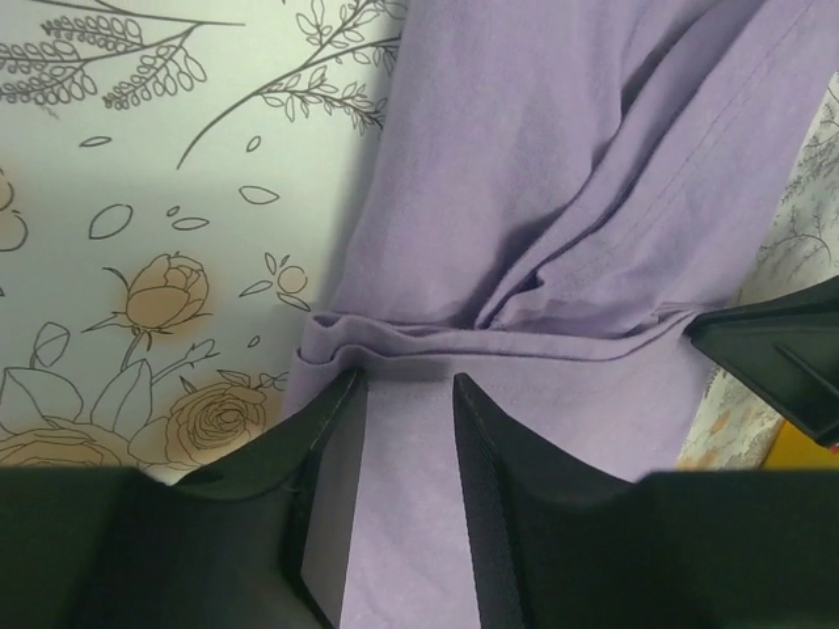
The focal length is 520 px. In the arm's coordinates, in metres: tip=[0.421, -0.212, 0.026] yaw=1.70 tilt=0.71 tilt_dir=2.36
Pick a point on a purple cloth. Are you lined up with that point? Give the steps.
Purple cloth: at (586, 156)
Where the gripper would land if lowered straight down: (402, 379)
Gap right in the image ≈ 0.075 m
Gap up in the image ≈ 0.056 m
Image right, in the arm's axes = (cos(yaw), sin(yaw)) = (cos(1.70), sin(1.70)) = (-0.129, 0.992)
Image up, in the arm's axes = (-sin(yaw), cos(yaw)) = (-0.992, -0.129)
Move = gap right × image right + gap up × image up = 0.075 × (-0.129, 0.992) + 0.056 × (-0.992, -0.129) = (-0.065, 0.067) m
Goal = tip + move = (0.421, -0.212) + (-0.065, 0.067) = (0.356, -0.145) m
Length of the move = √((-0.065)² + 0.067²) = 0.093 m
Lined up (within 0.02 m)? 0.093 ≥ 0.02, so no
